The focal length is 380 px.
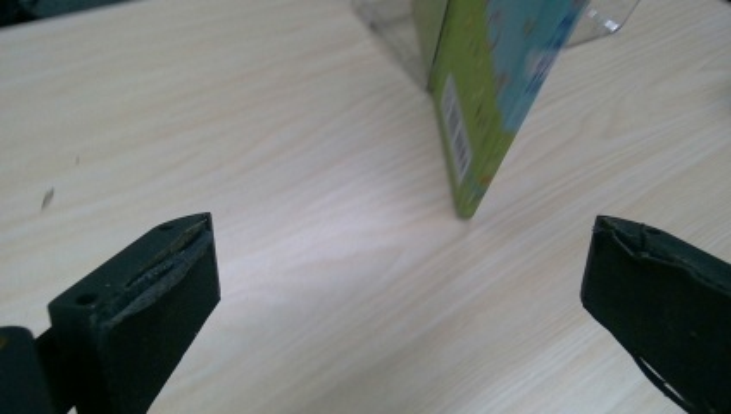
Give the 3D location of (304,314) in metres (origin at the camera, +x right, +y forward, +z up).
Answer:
(-0.035, 0.213, -0.061)

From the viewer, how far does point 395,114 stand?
300 mm

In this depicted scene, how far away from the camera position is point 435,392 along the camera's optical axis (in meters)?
0.20

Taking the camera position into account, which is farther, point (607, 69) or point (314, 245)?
point (607, 69)

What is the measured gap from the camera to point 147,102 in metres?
0.30

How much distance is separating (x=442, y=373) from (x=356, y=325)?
2.08 inches

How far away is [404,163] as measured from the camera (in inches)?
10.77

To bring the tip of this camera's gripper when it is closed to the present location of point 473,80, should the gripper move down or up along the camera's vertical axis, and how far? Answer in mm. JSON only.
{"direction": "up", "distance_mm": 84}

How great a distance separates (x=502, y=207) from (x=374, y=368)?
0.447 ft

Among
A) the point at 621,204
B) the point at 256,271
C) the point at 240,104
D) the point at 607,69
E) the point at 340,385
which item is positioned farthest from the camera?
the point at 607,69

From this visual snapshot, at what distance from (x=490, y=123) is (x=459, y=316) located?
11.0 cm

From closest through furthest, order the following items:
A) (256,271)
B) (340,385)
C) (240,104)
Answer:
(340,385), (256,271), (240,104)

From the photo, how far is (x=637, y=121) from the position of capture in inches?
12.08

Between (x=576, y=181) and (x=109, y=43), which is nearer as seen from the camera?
(x=576, y=181)

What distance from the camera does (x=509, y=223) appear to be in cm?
25.1

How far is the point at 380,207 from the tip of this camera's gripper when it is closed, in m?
0.14

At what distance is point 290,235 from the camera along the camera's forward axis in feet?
0.78

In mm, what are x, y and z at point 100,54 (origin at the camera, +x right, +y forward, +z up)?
(-232, 325, 134)

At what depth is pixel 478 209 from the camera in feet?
0.84

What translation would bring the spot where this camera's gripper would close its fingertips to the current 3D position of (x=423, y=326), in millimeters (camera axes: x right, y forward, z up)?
(23, 99, -61)

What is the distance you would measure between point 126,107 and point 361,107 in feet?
0.61

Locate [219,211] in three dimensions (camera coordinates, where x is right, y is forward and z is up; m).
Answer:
(-0.096, 0.246, -0.003)

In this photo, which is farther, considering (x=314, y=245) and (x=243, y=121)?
(x=243, y=121)

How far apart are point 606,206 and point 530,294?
9.5 cm

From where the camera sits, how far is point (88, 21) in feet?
1.15

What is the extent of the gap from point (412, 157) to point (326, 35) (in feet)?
0.54

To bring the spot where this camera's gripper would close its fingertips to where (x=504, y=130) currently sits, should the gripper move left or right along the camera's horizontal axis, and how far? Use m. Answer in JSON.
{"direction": "right", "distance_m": 0.059}
